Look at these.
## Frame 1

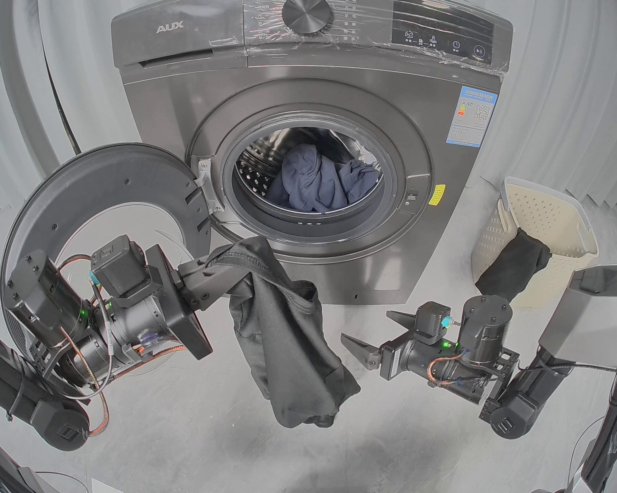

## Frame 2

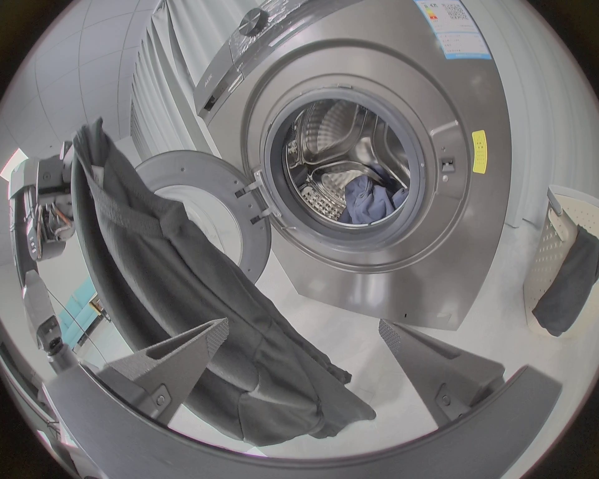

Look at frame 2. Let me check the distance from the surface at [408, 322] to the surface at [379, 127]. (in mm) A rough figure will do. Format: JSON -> {"value_mm": 575}
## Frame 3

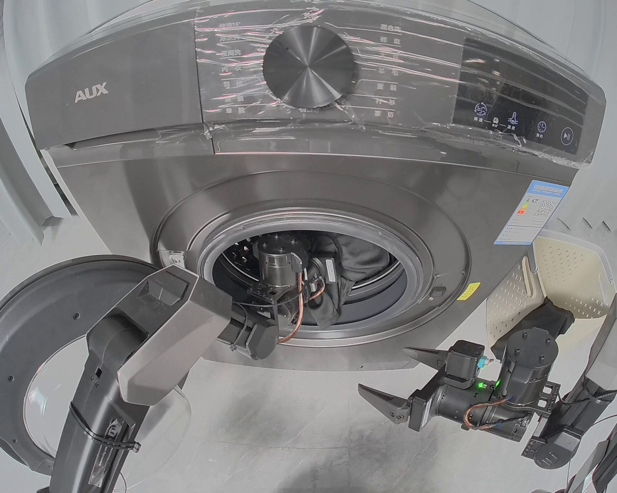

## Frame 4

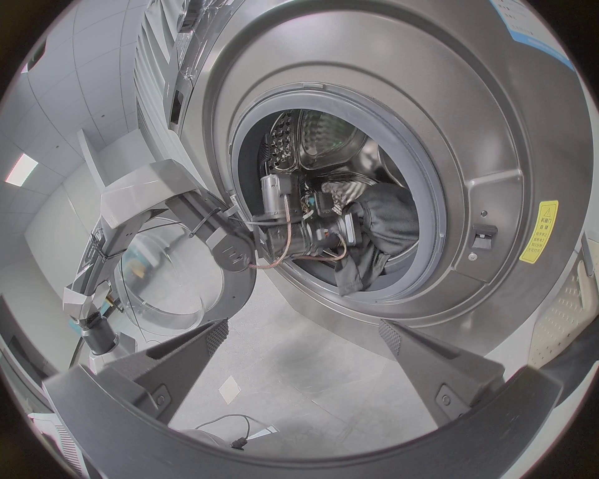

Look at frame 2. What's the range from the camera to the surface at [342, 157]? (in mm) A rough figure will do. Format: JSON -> {"value_mm": 516}
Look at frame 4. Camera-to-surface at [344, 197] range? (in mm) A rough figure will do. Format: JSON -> {"value_mm": 492}
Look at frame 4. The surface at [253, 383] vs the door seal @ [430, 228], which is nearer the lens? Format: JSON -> {"value": "door seal @ [430, 228]"}
